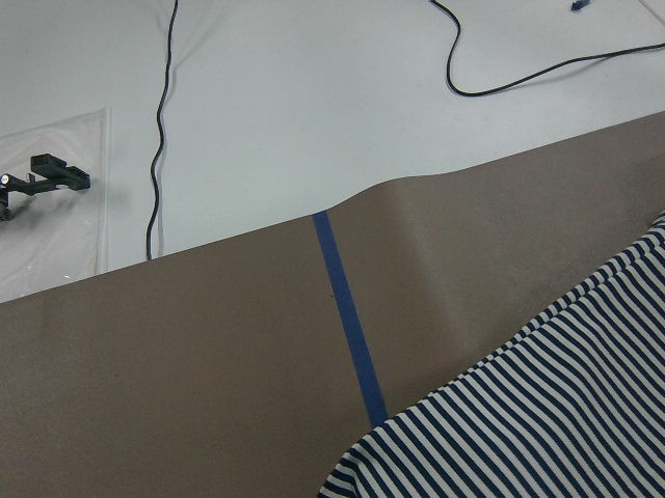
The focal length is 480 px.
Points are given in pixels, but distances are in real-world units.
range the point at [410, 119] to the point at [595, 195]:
0.235 m
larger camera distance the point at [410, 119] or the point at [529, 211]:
the point at [410, 119]
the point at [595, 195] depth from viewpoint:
0.301 m
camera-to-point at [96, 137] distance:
0.549 m
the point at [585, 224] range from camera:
0.292 m
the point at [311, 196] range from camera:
0.465 m
